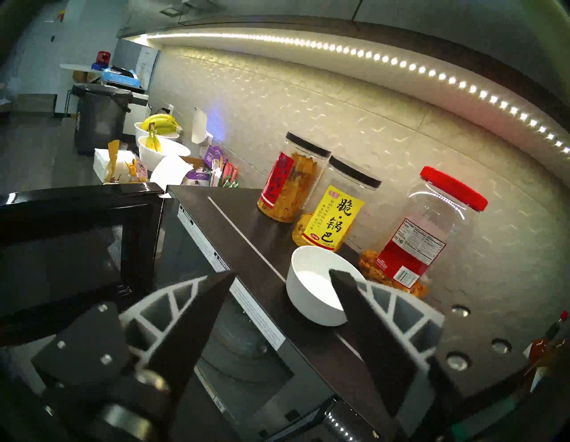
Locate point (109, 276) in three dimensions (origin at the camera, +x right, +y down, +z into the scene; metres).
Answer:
(-0.344, 0.120, 0.388)

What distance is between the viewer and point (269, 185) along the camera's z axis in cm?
44.8

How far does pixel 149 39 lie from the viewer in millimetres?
1133

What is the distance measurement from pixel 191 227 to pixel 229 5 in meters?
0.36

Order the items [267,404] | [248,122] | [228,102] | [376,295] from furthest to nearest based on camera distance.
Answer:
[228,102] → [248,122] → [267,404] → [376,295]

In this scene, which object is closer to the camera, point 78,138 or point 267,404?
point 267,404

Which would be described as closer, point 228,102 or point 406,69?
point 406,69

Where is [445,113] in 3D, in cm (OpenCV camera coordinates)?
(33.5, -21.0, 39.1)

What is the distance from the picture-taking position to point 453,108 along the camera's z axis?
0.35 metres

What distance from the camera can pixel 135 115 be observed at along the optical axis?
116.3cm

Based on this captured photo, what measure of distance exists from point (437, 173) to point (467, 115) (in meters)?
0.16

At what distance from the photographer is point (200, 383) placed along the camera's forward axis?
38.9 cm

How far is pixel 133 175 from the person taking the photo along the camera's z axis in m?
0.79

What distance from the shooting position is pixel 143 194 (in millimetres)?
347

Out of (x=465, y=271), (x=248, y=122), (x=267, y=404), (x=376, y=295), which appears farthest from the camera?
(x=248, y=122)

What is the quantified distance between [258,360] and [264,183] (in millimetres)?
522

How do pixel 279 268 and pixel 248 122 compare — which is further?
pixel 248 122

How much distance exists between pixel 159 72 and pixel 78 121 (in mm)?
768

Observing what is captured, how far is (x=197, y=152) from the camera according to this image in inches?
39.77

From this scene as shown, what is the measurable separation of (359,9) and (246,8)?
0.609 feet

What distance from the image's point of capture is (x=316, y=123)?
593 millimetres

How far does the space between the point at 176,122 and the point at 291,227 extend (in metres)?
1.09

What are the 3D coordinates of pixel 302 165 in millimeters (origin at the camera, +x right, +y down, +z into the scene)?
(38, -97, 411)
